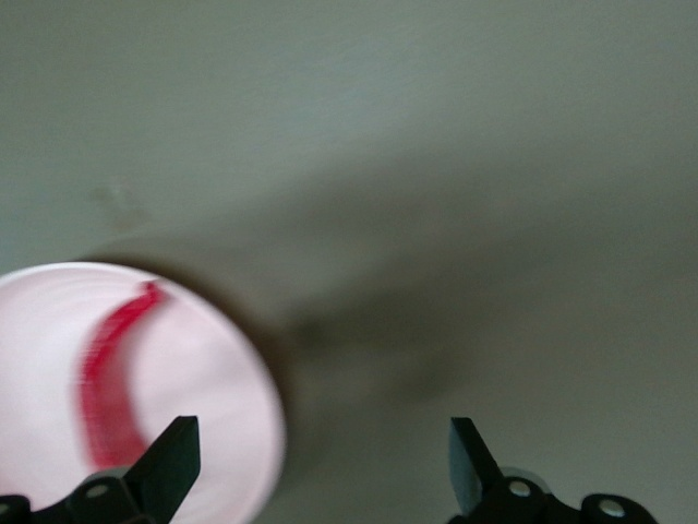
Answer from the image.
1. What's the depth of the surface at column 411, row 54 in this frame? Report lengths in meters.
Roughly 0.21 m from the viewpoint.
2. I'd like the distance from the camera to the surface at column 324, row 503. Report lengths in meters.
Somewhere near 0.28 m.
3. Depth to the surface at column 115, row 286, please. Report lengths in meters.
About 0.23 m.
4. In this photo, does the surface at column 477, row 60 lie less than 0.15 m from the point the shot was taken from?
No.
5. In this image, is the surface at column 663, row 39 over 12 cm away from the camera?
Yes.
